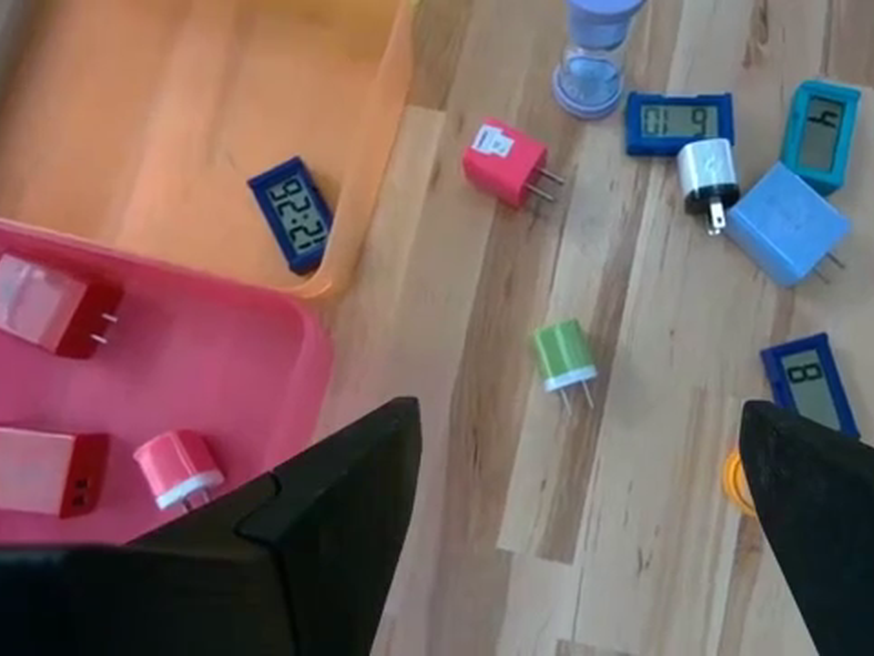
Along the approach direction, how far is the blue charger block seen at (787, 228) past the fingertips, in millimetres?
233 millimetres.

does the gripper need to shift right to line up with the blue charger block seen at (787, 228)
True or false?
True.

